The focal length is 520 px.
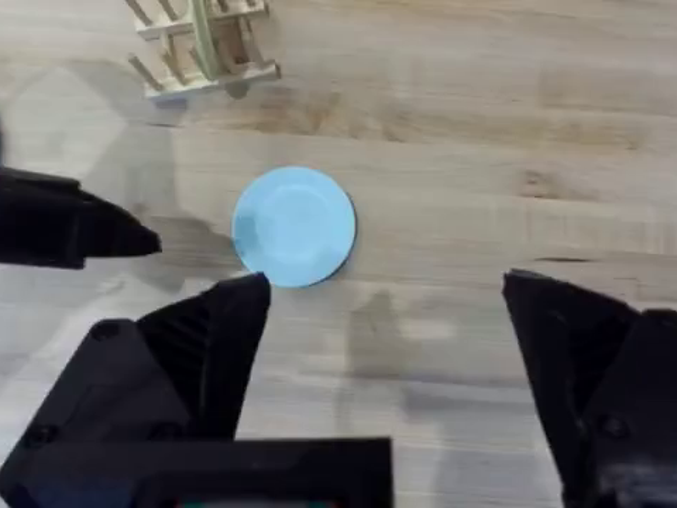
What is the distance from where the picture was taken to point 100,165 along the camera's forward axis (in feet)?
1.694

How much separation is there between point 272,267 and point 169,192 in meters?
0.125

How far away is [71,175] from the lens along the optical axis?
51.7 centimetres

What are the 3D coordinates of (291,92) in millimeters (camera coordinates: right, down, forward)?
(-46, -159, 510)

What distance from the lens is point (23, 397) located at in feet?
1.622

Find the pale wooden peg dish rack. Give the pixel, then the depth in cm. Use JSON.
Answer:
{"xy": [202, 45], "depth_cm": 42.1}

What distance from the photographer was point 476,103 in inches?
19.45

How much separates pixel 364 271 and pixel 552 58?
0.926 ft

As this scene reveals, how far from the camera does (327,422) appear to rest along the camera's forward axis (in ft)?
1.537

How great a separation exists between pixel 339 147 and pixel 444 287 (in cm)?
16.8

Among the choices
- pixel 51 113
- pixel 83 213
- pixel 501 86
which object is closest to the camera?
pixel 83 213

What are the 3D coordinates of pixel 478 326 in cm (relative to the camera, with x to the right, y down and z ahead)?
(13.0, 6.7, 46.8)

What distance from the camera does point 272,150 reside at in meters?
0.505

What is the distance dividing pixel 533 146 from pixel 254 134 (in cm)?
27.1

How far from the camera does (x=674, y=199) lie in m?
0.467

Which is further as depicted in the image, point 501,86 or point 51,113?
point 51,113

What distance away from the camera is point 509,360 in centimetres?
46.1

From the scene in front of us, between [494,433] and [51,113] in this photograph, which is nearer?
[494,433]
